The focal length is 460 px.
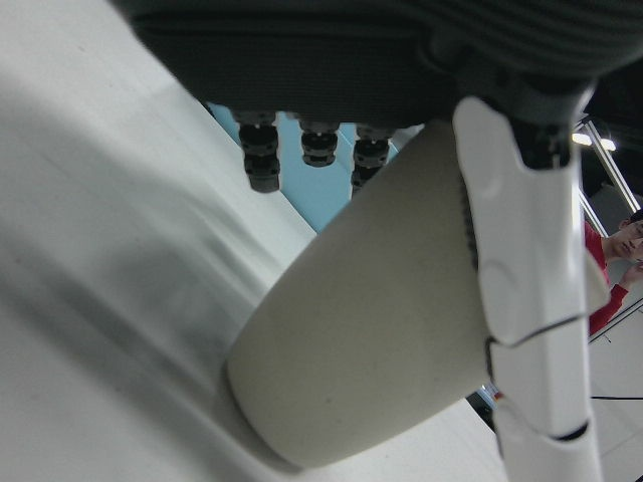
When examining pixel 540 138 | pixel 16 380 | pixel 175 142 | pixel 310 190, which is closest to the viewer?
pixel 540 138

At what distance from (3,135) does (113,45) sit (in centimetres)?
20.8

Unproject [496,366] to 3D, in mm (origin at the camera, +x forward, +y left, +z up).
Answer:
(90, -34, -25)

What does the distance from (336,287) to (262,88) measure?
5.1cm

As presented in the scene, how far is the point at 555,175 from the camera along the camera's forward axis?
0.072 metres

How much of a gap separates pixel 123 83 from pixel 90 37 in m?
0.041

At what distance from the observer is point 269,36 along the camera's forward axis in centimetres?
7.9

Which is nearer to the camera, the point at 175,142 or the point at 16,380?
the point at 16,380

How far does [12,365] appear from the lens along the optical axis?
9.5 cm

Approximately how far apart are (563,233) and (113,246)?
0.136m

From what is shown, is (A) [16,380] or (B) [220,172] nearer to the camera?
(A) [16,380]

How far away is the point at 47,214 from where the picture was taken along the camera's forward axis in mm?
138

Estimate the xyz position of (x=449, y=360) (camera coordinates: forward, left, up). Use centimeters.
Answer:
(11.2, -3.0, -2.9)

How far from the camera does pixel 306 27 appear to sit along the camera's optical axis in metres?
0.077

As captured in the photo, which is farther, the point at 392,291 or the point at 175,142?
the point at 175,142

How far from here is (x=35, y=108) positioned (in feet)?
0.571

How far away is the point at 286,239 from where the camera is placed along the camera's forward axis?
1.204 ft

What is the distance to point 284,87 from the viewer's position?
0.088 meters

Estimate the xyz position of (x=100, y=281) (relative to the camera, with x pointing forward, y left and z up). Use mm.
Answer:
(138, 66, -13)

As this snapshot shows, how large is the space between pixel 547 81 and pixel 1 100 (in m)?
0.171

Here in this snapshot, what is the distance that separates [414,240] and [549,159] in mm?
38

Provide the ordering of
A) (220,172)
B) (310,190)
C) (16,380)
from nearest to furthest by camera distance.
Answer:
(16,380) → (220,172) → (310,190)

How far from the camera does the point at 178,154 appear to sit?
0.281m
